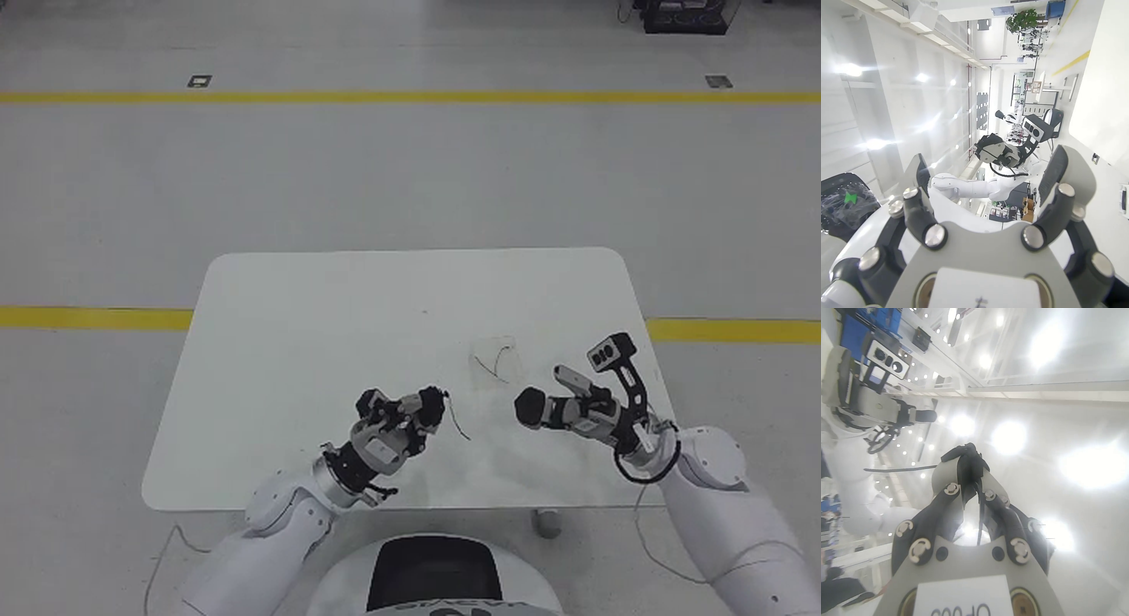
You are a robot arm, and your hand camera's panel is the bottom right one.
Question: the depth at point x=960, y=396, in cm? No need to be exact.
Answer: about 639 cm

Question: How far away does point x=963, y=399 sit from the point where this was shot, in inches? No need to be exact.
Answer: about 244 in

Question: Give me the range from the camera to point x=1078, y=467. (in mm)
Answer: about 4423 mm

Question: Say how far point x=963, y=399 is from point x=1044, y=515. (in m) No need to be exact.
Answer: about 5.97 m

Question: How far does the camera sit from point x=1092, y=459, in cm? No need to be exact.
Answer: about 427 cm

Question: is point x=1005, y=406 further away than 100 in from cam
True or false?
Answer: true

